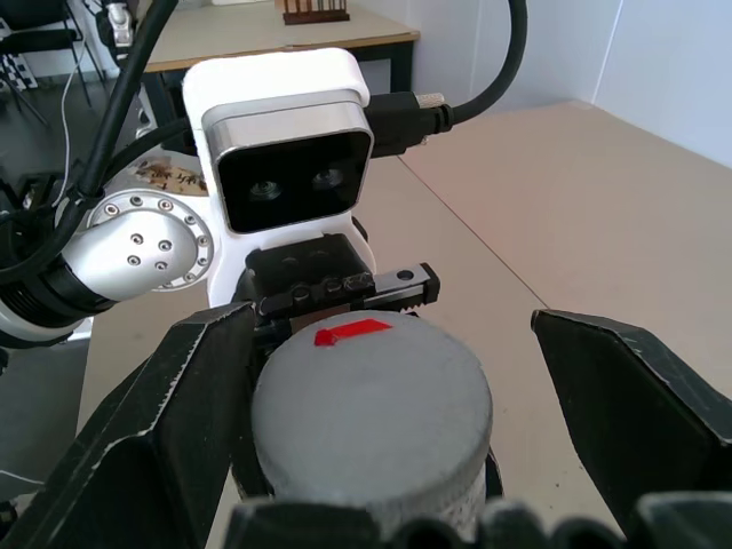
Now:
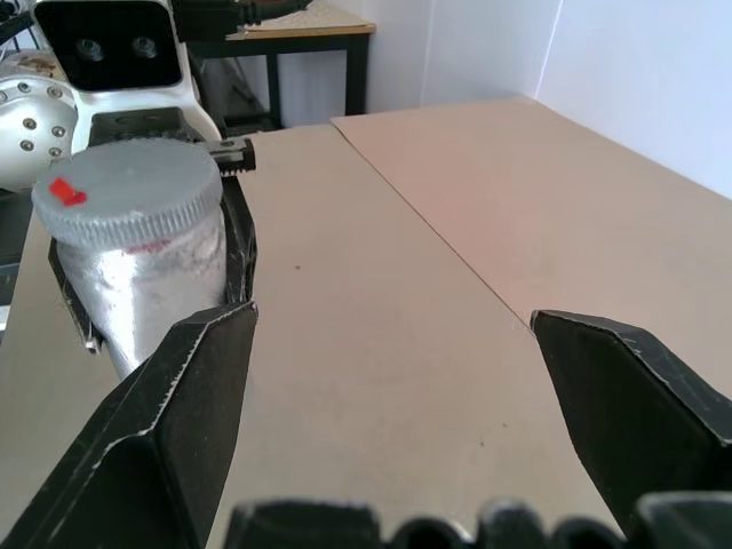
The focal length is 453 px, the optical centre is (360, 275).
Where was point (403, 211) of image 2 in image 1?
[490, 252]
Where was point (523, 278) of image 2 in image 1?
hidden
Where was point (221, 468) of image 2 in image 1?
on the gripper
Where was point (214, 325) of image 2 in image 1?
on the gripper
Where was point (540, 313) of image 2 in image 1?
on the gripper
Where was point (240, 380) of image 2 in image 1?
on the gripper
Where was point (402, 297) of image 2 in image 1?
[509, 363]
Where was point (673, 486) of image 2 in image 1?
on the gripper
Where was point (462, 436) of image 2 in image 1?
out of view
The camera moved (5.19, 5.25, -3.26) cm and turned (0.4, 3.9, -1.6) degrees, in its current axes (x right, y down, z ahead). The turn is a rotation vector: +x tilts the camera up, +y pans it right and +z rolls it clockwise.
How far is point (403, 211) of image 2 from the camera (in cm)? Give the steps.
In image 1: (490, 252)
Lens distortion: small
Corrected for the turn = (490, 252) rotated by (-0.4, -3.9, 1.6) degrees = (458, 259)
Disparity in x = 458 − 403 = 55 px
Pixels from centre = 458 − 360 = 98 px
Depth = (focal length × move right − pixels from centre × move ahead) / disparity = (453 × 5.19 − 98 × (-3.26)) / 55 = (2351.07 − (-319.48)) / 55 = 2670.55 / 55 = 48.6 cm
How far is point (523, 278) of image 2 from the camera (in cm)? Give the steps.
In image 1: hidden, so can't triangulate
Depth ≈ 40.5 cm
